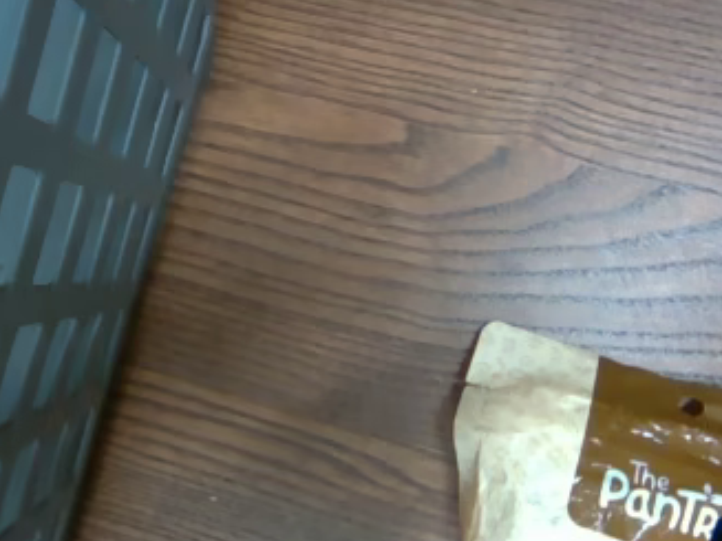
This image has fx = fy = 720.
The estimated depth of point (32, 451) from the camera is 8.4 inches.
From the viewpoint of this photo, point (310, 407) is 11.1 inches away.
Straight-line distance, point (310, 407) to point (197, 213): 3.5 inches.
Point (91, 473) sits 11.3 inches from the camera.
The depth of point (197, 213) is 11.3 inches.
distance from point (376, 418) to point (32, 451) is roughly 4.9 inches
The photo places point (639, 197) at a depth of 10.8 inches.
